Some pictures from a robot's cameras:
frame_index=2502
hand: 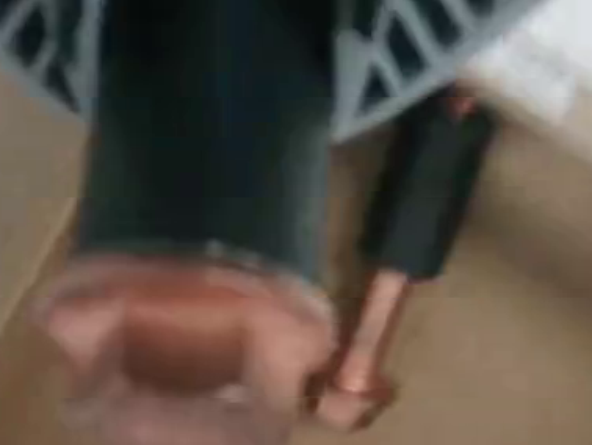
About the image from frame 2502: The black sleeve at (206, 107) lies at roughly 2.9 inches from the camera.
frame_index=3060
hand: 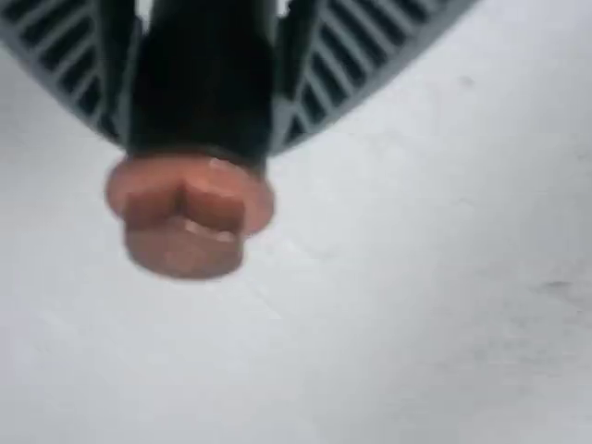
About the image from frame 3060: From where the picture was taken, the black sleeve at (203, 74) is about 4.0 inches away.
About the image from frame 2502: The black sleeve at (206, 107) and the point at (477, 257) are 6.3 inches apart.
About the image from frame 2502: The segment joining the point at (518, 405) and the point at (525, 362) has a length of 0.5 inches.
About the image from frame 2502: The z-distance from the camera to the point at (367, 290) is 8.4 inches.
